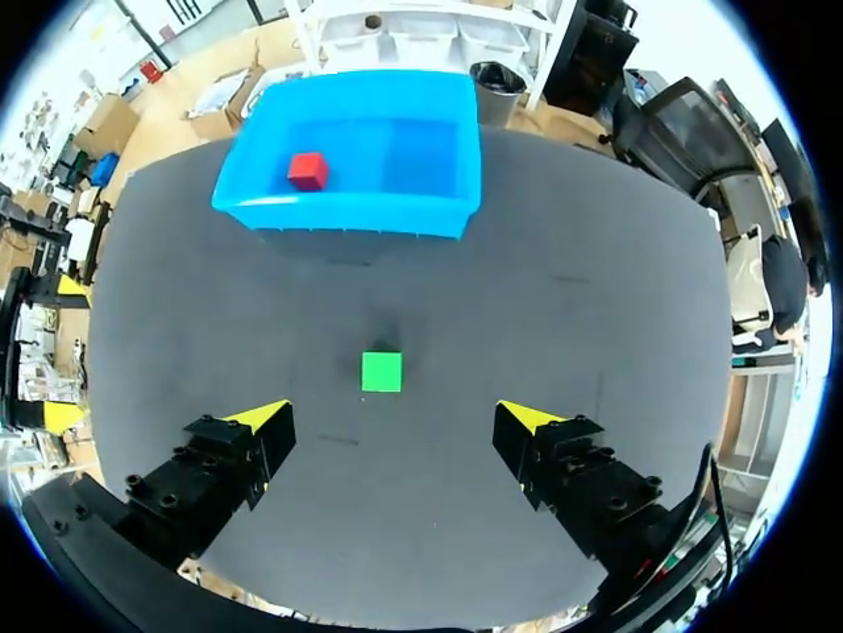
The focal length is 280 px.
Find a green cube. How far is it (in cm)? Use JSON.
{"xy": [383, 371], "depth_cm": 20.2}
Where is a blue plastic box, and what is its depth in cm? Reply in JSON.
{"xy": [349, 215], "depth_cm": 21.5}
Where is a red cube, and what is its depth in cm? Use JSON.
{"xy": [306, 170], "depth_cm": 22.9}
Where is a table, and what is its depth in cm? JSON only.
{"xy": [593, 331], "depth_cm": 22.5}
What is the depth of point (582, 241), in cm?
23.8
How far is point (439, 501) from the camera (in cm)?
21.0
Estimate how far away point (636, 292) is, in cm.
22.7
